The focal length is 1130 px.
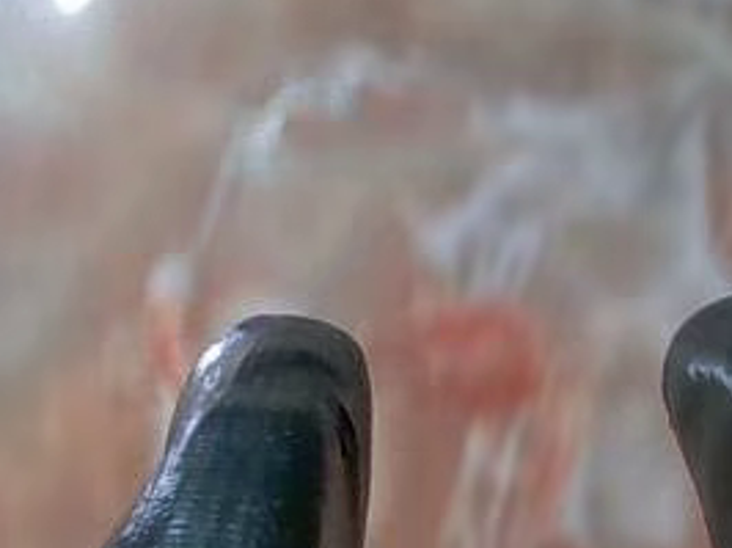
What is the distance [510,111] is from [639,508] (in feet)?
0.431

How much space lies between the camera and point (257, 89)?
0.340 metres

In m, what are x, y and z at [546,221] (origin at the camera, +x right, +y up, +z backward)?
(0.052, 0.015, -0.319)

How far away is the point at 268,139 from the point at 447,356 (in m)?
0.087

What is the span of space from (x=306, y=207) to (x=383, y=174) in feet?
0.083

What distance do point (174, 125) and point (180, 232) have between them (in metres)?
0.039

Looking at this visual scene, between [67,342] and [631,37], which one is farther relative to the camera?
[631,37]

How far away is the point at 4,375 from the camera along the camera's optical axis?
11.02 inches

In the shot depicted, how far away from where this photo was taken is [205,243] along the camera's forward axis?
1.005ft

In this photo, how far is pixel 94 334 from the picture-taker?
0.288m

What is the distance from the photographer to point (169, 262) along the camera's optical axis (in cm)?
30.2

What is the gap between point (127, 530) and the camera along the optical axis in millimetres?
68

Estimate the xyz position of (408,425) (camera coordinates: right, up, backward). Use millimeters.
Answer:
(11, -38, -279)

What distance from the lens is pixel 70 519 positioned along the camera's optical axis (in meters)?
0.260

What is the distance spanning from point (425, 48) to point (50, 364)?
0.503 ft

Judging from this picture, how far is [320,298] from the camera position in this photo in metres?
0.298

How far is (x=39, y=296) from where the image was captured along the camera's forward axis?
0.962ft

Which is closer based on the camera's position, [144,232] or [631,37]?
[144,232]

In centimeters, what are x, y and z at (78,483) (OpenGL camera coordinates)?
(-6.7, -4.9, -26.5)

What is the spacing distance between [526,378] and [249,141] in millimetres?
107
